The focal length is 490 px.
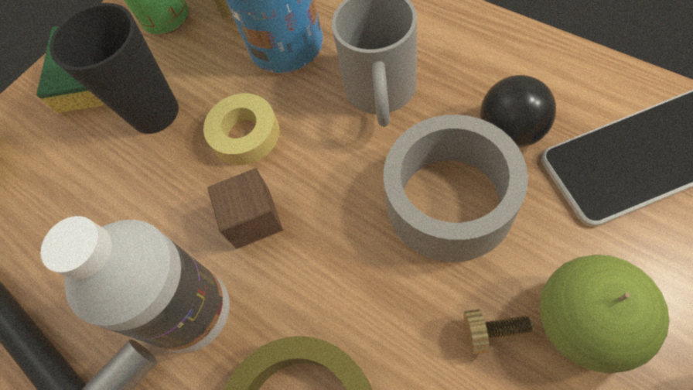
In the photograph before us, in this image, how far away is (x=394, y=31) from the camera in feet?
1.41

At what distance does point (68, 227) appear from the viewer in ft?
0.83

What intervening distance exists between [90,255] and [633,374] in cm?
33.7

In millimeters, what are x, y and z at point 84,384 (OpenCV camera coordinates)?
(-187, 136, 353)

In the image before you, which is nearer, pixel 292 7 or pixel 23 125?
pixel 292 7

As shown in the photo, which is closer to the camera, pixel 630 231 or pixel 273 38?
pixel 630 231

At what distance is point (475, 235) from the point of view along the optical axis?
0.33m

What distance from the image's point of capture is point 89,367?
372mm

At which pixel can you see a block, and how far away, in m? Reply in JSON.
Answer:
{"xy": [244, 209], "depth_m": 0.368}

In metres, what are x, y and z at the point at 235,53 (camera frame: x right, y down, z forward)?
(-0.111, -0.141, 0.492)

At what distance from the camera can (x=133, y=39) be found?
377 millimetres

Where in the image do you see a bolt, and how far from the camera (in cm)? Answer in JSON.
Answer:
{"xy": [491, 329], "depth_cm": 32.9}

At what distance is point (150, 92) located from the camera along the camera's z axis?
418mm

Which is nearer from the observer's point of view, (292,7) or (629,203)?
(629,203)

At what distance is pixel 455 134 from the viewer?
37.4 centimetres

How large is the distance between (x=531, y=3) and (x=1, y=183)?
160.0 cm

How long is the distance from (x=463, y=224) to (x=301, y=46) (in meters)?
0.23

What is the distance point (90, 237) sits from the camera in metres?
0.25

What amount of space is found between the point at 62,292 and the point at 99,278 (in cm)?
17.8
